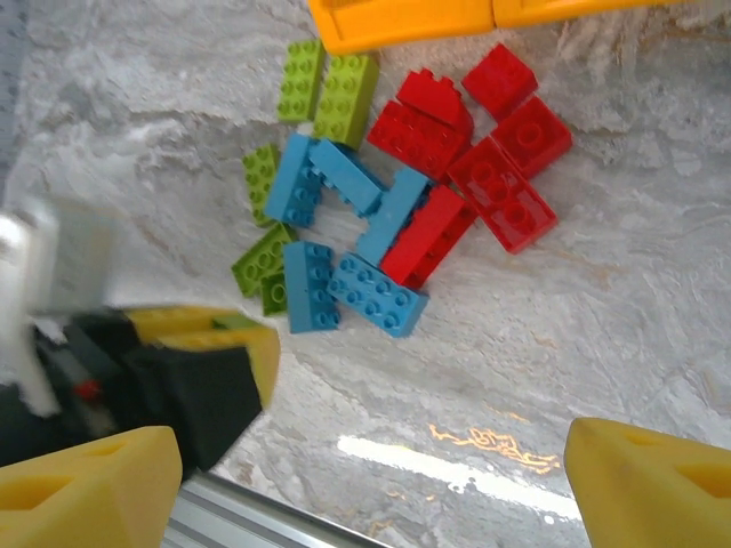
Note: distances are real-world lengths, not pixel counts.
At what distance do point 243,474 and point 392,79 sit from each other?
0.328 metres

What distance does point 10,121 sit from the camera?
2.055 feet

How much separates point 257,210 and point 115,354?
18.1cm

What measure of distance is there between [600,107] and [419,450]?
23.4cm

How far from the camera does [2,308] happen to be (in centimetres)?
14.5

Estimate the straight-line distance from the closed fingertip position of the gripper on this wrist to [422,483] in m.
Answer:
0.219

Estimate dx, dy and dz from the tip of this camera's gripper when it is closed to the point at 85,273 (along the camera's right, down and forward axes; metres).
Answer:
(-0.104, -0.036, 0.068)

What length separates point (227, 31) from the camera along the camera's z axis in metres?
0.415

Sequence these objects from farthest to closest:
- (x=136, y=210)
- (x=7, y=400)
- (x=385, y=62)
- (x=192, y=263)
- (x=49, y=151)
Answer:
(x=49, y=151), (x=136, y=210), (x=192, y=263), (x=385, y=62), (x=7, y=400)

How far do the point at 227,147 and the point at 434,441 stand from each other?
0.989ft

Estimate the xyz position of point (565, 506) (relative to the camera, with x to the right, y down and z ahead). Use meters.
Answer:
(0.110, 0.128, 0.244)

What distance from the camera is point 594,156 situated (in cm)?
25.1

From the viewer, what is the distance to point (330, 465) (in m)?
0.321

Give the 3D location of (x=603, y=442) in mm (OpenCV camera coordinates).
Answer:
(42, 30, 79)

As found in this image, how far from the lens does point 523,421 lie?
10.19 inches

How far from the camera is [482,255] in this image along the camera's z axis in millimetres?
279

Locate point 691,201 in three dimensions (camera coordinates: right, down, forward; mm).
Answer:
(167, -38, 227)

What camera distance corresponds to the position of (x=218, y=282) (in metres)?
0.392

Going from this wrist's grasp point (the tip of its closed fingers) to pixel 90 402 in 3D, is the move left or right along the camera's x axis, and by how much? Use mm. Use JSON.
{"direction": "left", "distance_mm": 100}

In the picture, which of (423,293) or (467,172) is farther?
(423,293)

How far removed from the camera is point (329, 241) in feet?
1.106

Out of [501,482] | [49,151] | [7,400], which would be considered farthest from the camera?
[49,151]

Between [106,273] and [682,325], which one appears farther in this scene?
[682,325]

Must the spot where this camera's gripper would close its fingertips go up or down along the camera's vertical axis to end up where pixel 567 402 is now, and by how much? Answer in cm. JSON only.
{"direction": "down", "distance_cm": 3.6}

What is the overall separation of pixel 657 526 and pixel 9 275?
0.182m

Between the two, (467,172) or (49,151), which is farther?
(49,151)

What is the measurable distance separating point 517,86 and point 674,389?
0.607 feet
